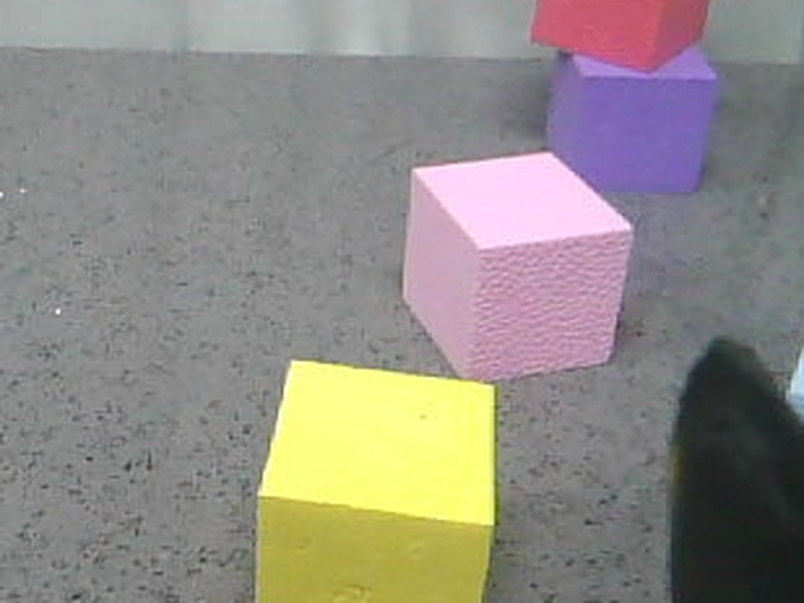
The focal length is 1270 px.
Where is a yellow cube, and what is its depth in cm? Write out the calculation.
Location: (373, 510)
Opposite edges: (260, 508), (489, 539)
Size in the image = sqrt((489 - 260)^2 + (539 - 508)^2) = 231 px
Actual size: about 5.9 cm
Distance from the camera = focal length * actual size / size in the image = 1270 * 5.9 / 231 = 32.4 cm
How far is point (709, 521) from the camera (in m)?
0.10
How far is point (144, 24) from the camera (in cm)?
74.6
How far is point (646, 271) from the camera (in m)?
0.54
